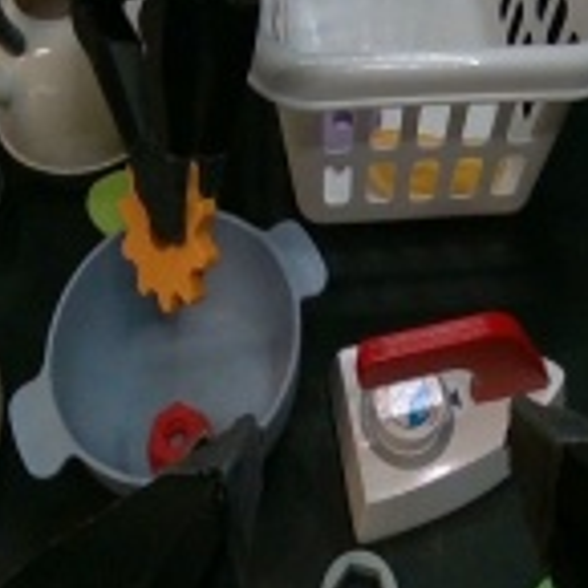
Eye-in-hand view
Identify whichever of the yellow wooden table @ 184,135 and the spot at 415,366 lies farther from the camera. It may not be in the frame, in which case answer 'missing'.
missing
Locate a bowl and estimate the distance from the camera (meters). It may not be in the frame, in which case answer 'missing'.
135,358, 0.345 metres
Could you check if the spot at 573,188 is closer to the camera than 0.9 metres?
Yes.
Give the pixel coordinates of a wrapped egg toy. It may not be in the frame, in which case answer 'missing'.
missing
